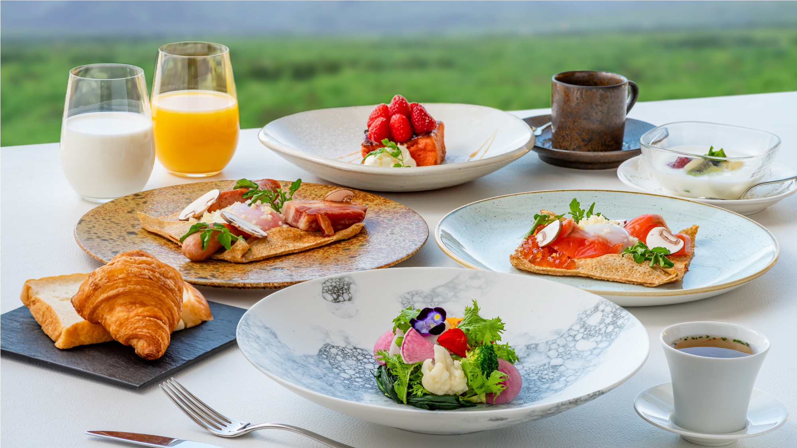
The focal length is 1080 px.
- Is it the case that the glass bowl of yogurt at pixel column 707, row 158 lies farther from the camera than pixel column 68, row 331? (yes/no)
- yes
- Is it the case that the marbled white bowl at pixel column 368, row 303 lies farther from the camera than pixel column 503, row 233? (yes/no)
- no
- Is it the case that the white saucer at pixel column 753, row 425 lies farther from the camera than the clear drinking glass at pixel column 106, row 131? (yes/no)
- no
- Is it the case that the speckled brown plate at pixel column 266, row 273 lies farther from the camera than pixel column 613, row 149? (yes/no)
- no
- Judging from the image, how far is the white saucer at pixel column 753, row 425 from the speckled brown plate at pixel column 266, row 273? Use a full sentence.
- As the crow flies, the white saucer at pixel column 753, row 425 to the speckled brown plate at pixel column 266, row 273 is 14.0 in.
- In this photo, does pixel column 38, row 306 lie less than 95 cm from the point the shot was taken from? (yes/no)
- yes
